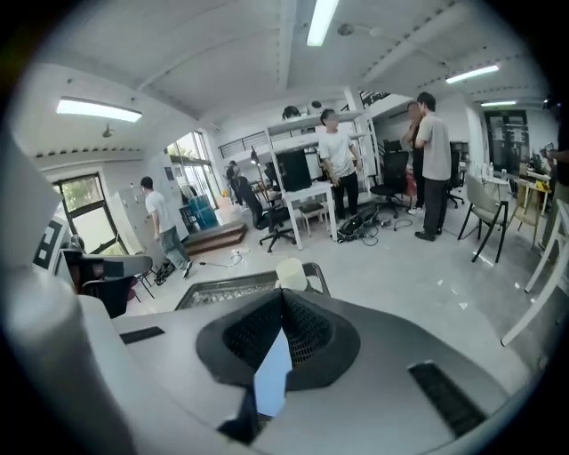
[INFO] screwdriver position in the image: can't see any screwdriver
[INFO] lens-to-point at [296, 207] distance: 2.3 m
[INFO] the cup depth from viewpoint: 0.4 m
